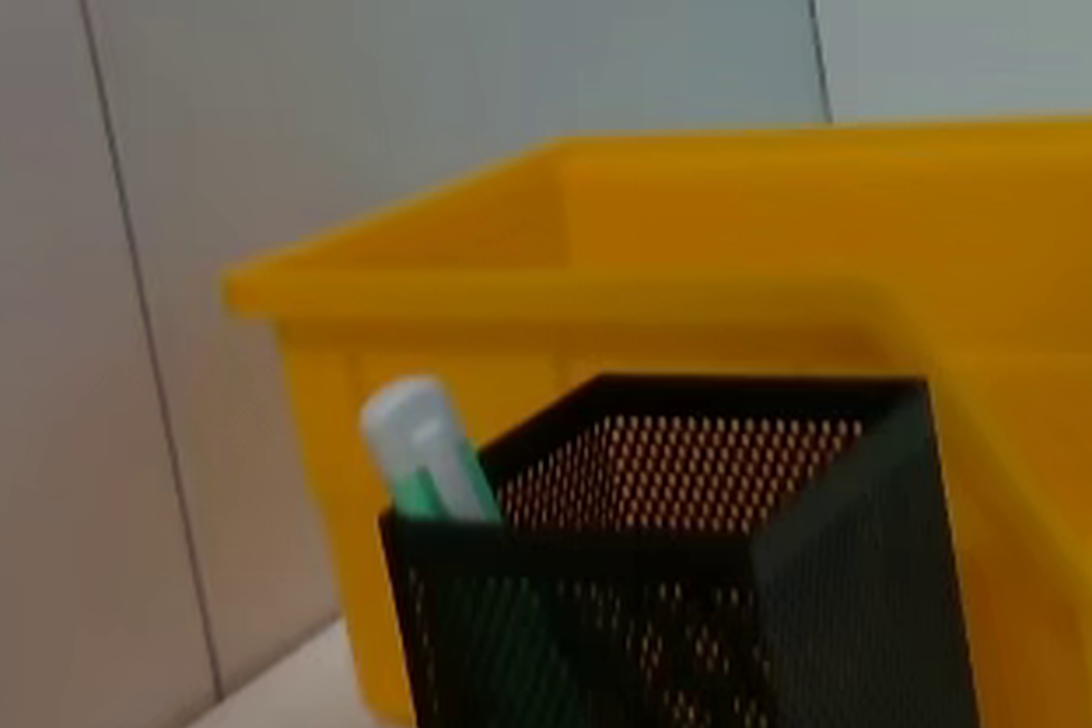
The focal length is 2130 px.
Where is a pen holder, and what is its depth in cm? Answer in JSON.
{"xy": [694, 677], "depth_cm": 33.3}
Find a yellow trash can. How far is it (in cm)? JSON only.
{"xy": [1044, 267], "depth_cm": 54.0}
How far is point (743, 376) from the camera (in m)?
0.402
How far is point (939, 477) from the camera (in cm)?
38.2
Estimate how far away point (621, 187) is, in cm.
60.4
